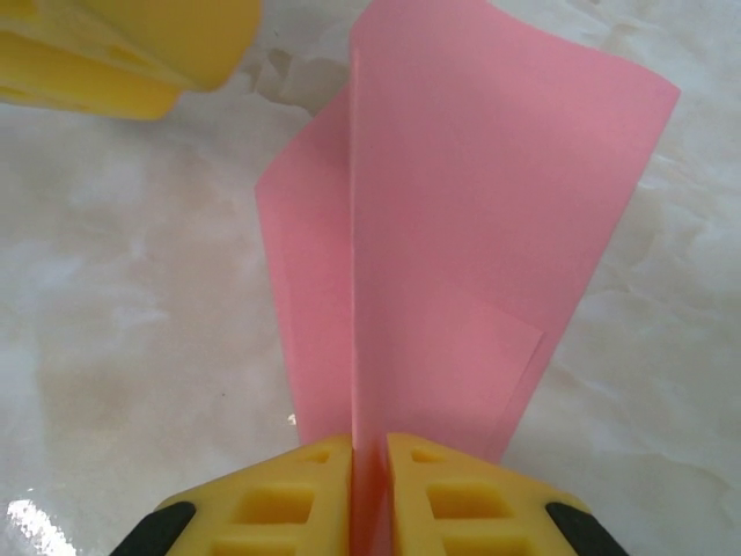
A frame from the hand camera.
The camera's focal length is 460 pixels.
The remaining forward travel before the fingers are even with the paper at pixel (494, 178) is 2.5 in.
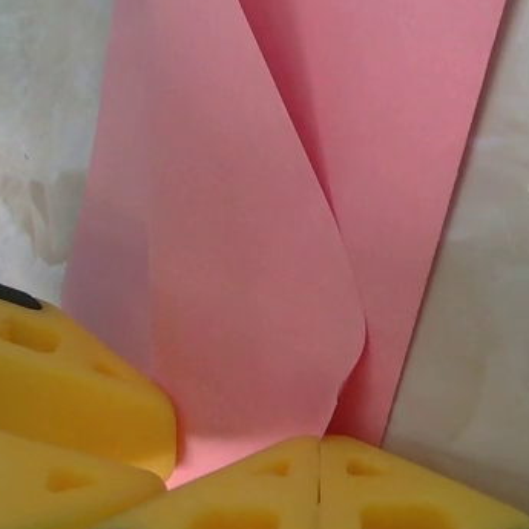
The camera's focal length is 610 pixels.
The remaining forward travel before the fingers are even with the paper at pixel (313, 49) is 1.2 in.
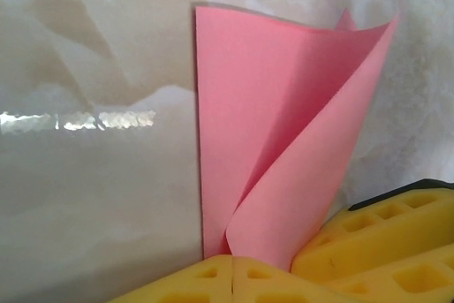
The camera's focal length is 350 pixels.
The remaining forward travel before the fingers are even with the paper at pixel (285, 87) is 1.3 in.
